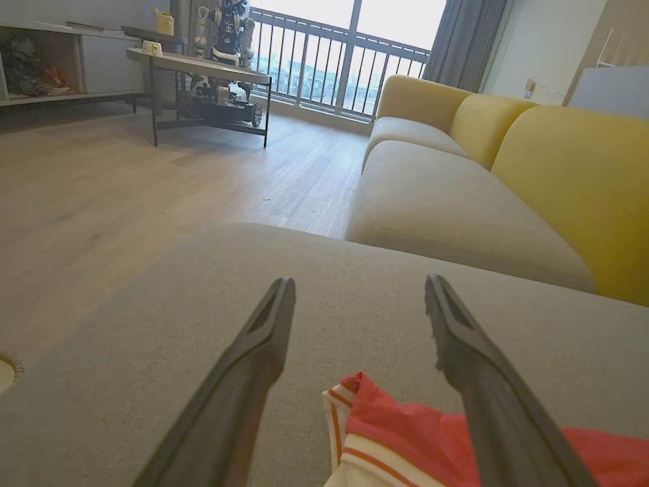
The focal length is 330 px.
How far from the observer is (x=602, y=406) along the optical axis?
27.9 centimetres

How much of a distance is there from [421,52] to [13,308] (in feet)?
11.222

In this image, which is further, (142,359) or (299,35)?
(299,35)

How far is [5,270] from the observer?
0.887 metres

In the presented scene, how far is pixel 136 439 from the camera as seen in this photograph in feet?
0.751

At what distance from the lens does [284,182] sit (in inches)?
67.82

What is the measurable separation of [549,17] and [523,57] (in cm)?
28.4

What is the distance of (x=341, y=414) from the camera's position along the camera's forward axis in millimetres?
238

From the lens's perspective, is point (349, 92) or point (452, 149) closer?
point (452, 149)

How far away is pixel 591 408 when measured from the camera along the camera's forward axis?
277mm

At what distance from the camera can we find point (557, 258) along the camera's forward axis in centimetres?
70.4

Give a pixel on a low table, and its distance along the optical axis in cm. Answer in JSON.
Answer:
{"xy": [202, 68], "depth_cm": 175.1}

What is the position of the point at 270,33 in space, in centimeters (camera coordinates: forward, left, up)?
(319.7, 53.0, 207.4)

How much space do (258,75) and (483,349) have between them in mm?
2188

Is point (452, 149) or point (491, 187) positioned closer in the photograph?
point (491, 187)

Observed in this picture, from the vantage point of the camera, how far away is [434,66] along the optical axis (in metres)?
2.978

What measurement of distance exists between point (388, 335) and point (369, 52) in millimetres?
3456

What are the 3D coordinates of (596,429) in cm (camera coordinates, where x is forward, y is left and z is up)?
(25.9, -23.5, -16.2)
